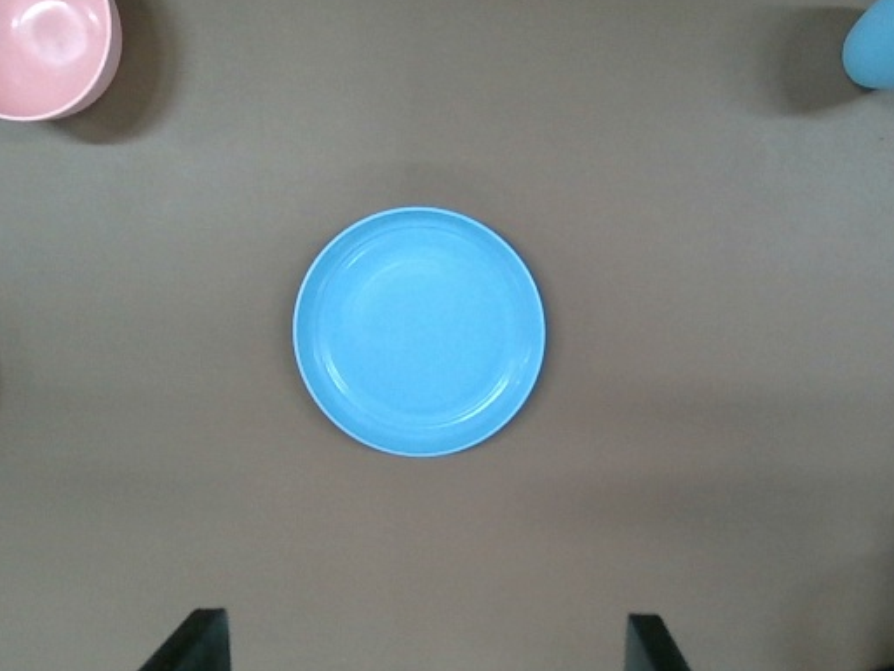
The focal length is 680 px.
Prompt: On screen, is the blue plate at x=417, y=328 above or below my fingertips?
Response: The blue plate at x=417, y=328 appears above the fingertips in the photo.

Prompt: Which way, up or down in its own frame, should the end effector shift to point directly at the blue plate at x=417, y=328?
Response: Move up.

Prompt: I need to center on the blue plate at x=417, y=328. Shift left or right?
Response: Should be left.

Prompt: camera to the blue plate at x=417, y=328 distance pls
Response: It's roughly 21.7 inches from the lens.

